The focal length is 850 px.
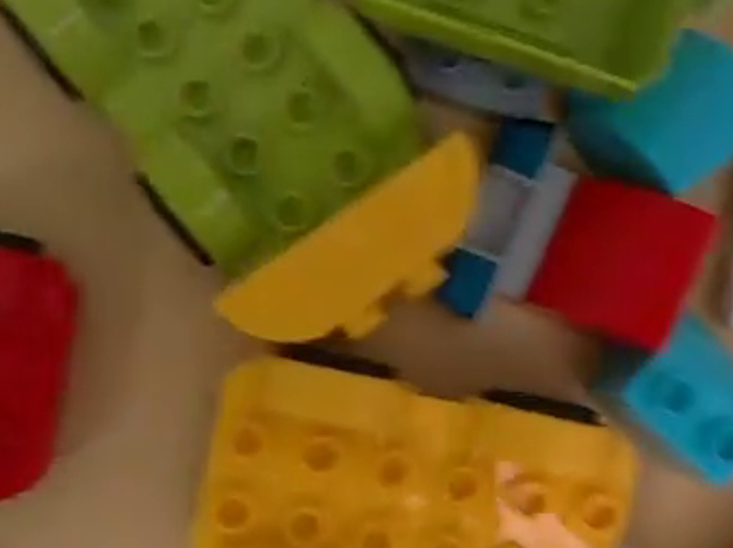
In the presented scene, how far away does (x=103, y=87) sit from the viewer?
0.625ft

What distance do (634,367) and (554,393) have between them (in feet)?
0.089

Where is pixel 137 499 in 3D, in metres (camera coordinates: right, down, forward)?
(-0.057, 0.056, 0.205)

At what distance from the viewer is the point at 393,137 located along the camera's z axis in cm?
19.0

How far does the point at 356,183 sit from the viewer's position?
7.40 inches

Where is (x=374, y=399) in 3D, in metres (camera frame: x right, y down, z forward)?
(0.002, 0.028, 0.184)

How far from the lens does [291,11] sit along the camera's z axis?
192 millimetres

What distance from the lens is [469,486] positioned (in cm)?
18.7

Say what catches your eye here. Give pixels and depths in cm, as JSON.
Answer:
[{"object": "curved yellow block", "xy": [348, 248], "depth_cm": 17.9}]

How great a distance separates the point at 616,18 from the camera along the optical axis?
0.639 feet

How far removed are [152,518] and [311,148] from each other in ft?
0.322

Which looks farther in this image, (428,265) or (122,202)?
(122,202)

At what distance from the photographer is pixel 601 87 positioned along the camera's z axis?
17.4 centimetres

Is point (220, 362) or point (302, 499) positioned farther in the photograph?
point (220, 362)

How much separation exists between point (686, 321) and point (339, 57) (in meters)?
0.098

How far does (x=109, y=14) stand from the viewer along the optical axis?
0.192 metres

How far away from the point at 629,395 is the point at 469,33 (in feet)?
0.276
